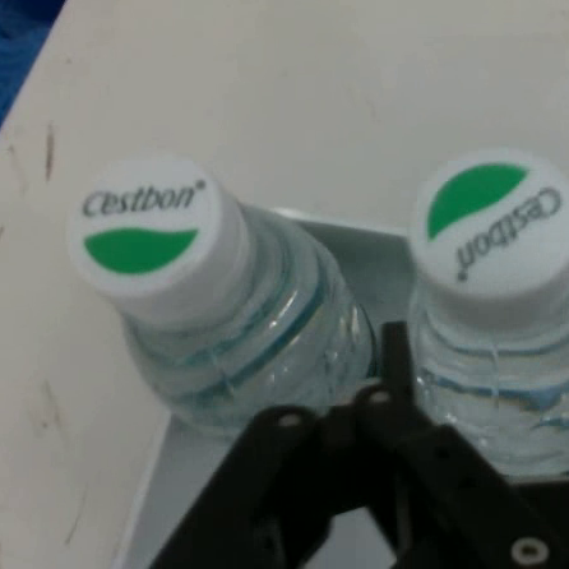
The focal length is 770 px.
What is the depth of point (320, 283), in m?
0.185
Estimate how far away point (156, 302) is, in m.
0.144
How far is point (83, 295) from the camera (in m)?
0.359
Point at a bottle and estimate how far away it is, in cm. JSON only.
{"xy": [245, 320], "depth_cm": 16.2}
